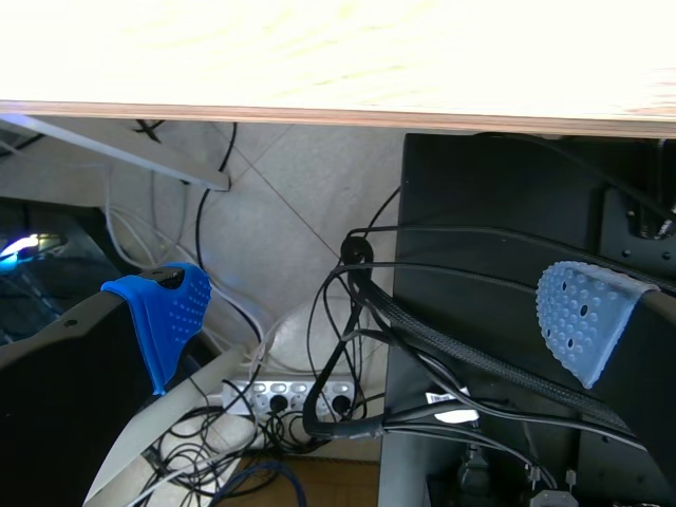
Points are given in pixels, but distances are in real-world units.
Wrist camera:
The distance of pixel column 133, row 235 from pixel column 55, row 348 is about 92 centimeters.
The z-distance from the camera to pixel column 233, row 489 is 73 centimeters.
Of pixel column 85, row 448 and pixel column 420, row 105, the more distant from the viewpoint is pixel column 420, row 105.
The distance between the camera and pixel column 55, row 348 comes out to 7 centimeters.
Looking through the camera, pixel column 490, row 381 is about 35 centimeters away.
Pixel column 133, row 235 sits 89 centimeters from the camera.
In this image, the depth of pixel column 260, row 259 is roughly 88 centimeters.
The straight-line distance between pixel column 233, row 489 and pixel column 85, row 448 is 77 centimeters.
